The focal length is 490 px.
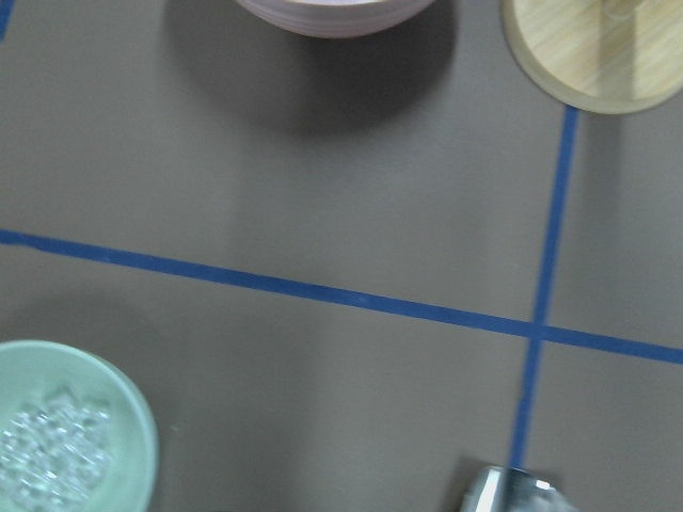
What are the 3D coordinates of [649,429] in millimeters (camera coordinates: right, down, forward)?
(203, 116, 325)

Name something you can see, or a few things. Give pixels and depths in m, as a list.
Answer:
- bowl (124, 411): 0.313 m

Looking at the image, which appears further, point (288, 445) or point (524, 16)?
point (524, 16)

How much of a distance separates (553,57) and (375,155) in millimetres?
139

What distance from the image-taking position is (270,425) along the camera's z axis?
31.8 centimetres

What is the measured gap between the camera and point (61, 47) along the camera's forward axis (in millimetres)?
339

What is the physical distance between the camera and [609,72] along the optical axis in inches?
13.28

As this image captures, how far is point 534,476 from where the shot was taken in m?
0.32

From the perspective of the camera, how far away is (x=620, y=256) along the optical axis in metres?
0.34

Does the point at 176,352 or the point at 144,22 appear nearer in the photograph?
the point at 176,352

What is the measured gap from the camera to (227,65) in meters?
0.34

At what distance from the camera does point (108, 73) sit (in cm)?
33.8

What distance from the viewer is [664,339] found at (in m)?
0.33

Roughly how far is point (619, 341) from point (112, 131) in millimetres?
370

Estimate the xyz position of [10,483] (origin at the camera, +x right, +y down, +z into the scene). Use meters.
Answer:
(-0.208, 0.143, 0.306)

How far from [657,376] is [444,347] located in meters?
0.14

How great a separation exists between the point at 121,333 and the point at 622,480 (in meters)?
0.34
